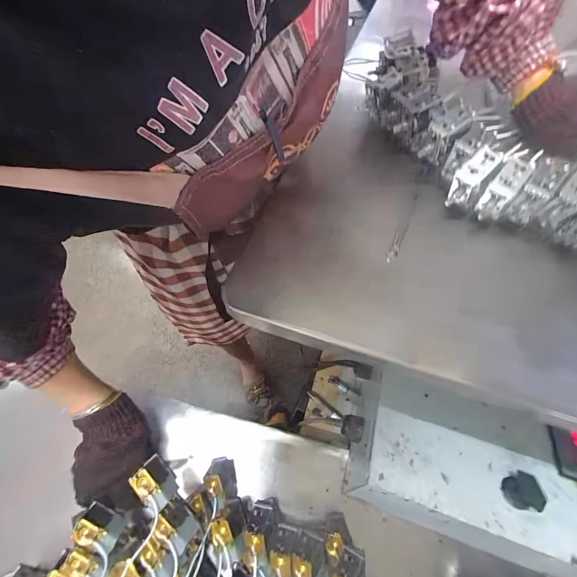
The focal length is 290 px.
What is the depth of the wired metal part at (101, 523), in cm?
33.8
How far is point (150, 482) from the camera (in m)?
0.330
